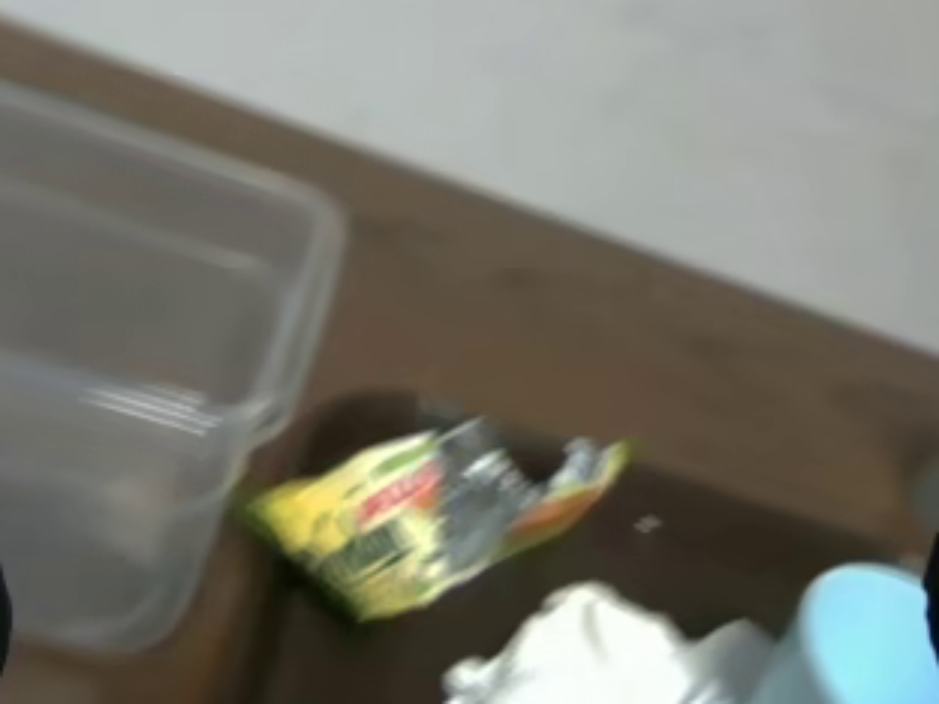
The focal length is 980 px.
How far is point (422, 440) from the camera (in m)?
0.349
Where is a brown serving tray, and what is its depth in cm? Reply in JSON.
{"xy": [708, 558], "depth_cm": 39.2}
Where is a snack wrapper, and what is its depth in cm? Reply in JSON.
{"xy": [392, 528], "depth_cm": 32.0}
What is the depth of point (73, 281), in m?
0.348
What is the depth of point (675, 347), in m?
0.545
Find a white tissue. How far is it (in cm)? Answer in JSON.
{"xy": [600, 696], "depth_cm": 29.1}
